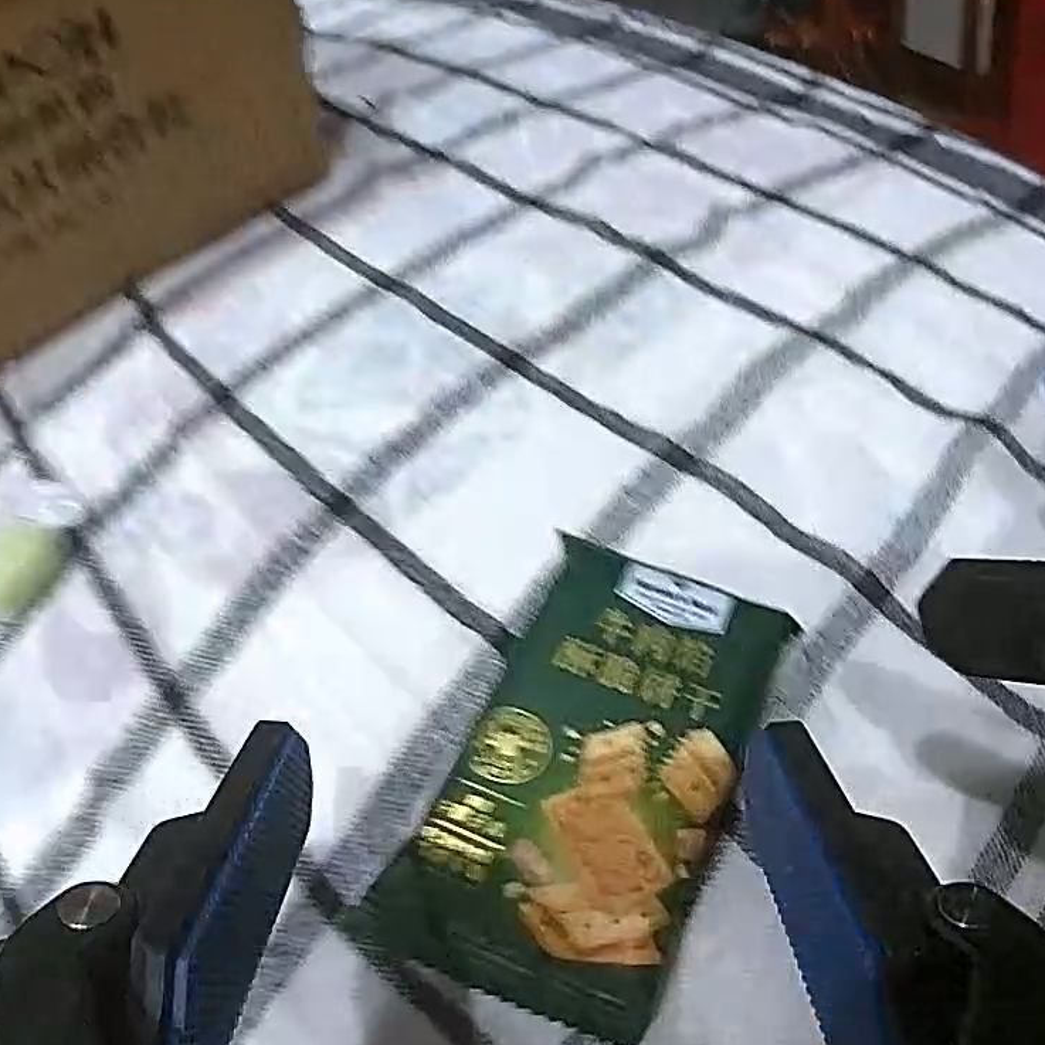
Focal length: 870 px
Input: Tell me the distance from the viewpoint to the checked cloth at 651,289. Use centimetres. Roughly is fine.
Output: 24 centimetres.
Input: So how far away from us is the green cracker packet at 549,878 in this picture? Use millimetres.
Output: 132 millimetres from the camera.
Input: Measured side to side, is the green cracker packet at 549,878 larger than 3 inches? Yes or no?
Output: no
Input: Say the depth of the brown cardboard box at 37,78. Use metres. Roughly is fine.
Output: 0.19 metres from the camera.
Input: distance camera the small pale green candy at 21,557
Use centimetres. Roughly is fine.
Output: Around 18 centimetres.
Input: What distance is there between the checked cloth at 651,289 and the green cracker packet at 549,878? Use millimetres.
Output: I'd say 165 millimetres.
